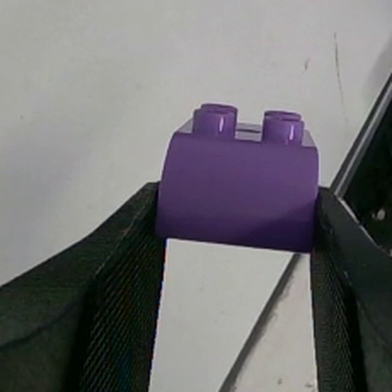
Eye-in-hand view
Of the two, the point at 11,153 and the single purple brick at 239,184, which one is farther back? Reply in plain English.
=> Between the point at 11,153 and the single purple brick at 239,184, the greater distance from the camera belongs to the point at 11,153.
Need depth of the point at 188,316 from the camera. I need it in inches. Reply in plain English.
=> The point at 188,316 appears at a camera distance of 19.2 inches.
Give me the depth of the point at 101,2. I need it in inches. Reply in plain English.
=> Seen from the camera, the point at 101,2 lies at a depth of 17.7 inches.
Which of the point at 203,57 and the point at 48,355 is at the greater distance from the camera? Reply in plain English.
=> As for the point at 203,57 and the point at 48,355, the farther away is the point at 203,57.
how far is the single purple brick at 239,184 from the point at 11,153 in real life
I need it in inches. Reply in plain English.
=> The point at 11,153 and the single purple brick at 239,184 sit about 11.9 inches from each other.
